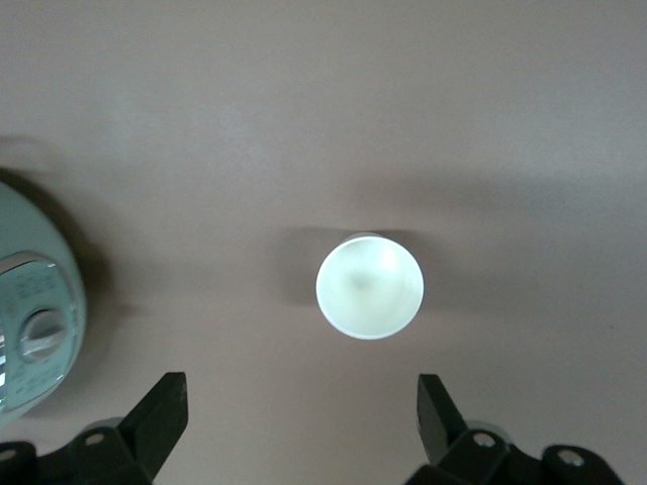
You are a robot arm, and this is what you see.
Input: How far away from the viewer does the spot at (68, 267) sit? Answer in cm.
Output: That's 33.8 cm.
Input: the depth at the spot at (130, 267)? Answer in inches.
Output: It's roughly 14.9 in from the lens.
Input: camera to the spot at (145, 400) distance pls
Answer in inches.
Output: It's 5.0 in away.
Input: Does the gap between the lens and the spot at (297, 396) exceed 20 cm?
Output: yes
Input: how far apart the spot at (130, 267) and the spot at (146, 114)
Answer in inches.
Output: About 5.7 in.
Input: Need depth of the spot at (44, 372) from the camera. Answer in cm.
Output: Around 31.4 cm.
